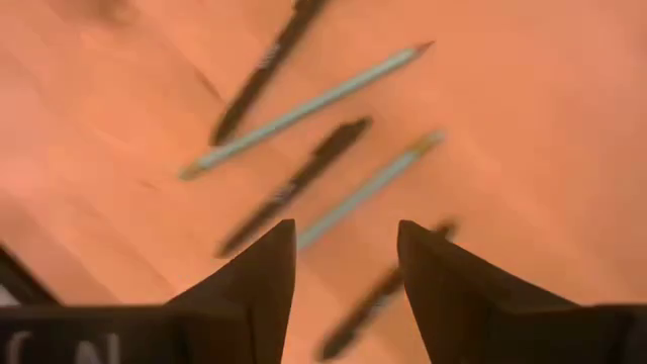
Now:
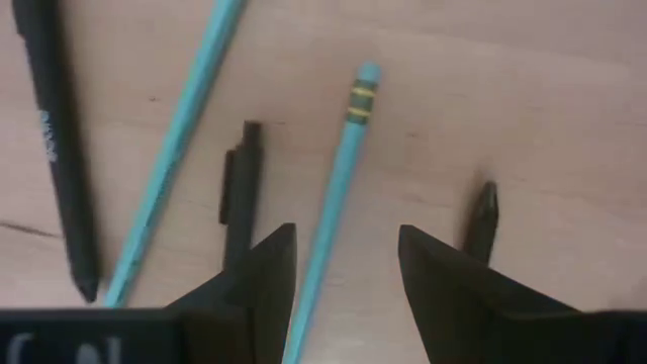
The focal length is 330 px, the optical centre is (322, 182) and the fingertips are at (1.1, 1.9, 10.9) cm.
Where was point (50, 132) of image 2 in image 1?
[272, 55]
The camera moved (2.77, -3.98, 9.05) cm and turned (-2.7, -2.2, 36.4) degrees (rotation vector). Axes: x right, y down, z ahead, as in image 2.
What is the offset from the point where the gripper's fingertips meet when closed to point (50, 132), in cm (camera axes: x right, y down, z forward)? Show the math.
In image 1: (272, 55)
Lens distortion: small
Without the rotation = (272, 55) rotated by (2.7, 2.2, -36.4) degrees = (213, 91)
Parallax in x = 213 - 50 = 163 px
Pixels from centre = 213 - 322 = -109 px
Depth = (focal length · move right - pixels from centre · move ahead) / parallax = (330 · 2.77 - (-109) · 9.05) / 163 = (914.1 - (-986.45)) / 163 = 1900.55 / 163 = 11.7 cm
Right of the camera ≈ -9.8 cm
Down from the camera ≈ -1.8 cm
From the fingertips = (right, down, depth) - fingertips = (-9.8, -1.8, 11.7) - (1.1, 1.9, 10.9) = (-10.9, -3.7, 0.8) cm
Between the fingers? no
